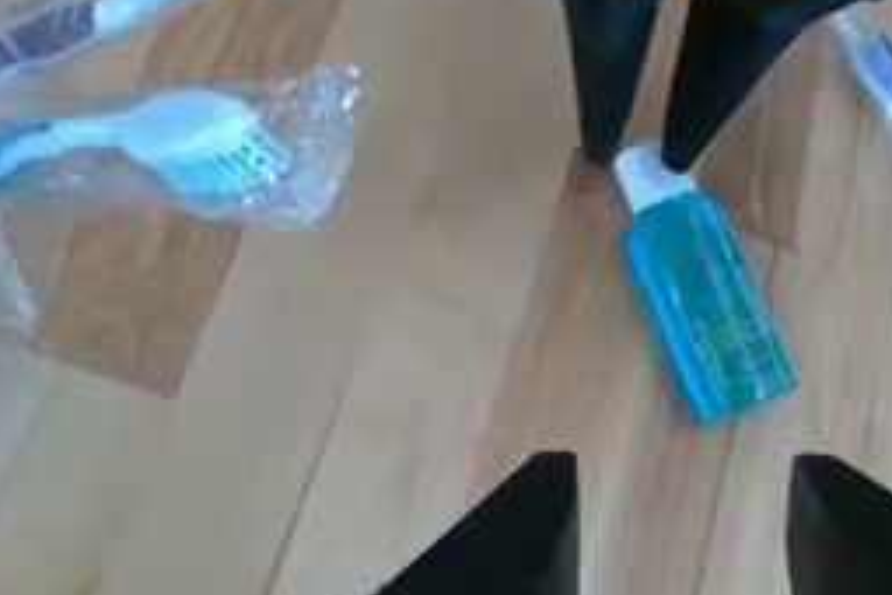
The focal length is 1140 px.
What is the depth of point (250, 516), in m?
0.315
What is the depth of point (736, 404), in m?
0.351
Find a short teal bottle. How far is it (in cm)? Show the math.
Position in the image: (708, 320)
Edges: (637, 148), (750, 408)
Size in the image = sqrt((750 - 637)^2 + (408 - 148)^2) = 283 px
Real size ≈ 9.2 cm
Depth = focal length * real size / size in the image = 1140 * 9.2 / 283 = 37.1 cm
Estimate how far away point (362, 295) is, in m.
0.341
